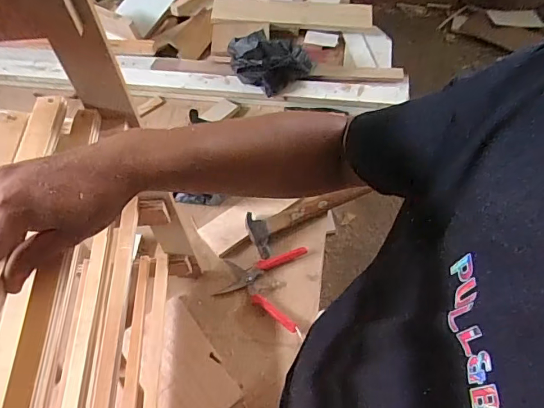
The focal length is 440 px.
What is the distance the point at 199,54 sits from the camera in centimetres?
113.5

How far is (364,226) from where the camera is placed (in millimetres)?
1651

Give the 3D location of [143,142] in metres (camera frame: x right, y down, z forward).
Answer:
(-0.107, -0.051, 0.370)

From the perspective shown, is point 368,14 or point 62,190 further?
point 368,14

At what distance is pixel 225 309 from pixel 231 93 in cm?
51.2

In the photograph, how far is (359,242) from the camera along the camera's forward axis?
163.3cm

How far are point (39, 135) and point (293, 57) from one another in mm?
684

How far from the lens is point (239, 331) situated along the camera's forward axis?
0.755m

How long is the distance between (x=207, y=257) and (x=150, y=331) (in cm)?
17.0

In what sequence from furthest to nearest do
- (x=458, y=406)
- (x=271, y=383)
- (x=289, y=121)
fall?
(x=271, y=383), (x=289, y=121), (x=458, y=406)

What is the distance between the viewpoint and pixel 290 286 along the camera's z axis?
2.618 ft

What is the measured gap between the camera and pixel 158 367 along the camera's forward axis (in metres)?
0.717

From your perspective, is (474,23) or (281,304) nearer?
(281,304)

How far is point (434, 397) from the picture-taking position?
0.298m

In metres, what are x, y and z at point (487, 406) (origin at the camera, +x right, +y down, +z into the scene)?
(0.123, 0.116, 0.248)

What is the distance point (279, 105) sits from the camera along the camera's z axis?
1.035 metres

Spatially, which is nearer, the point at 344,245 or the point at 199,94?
the point at 199,94

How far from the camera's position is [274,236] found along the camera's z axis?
831mm

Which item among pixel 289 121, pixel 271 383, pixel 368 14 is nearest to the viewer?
pixel 289 121

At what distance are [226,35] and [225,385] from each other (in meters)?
0.833

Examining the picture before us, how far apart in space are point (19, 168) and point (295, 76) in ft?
2.540

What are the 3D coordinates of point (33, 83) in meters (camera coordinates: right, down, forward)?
(-0.586, -0.296, 1.096)

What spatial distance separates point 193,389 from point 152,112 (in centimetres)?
63.3
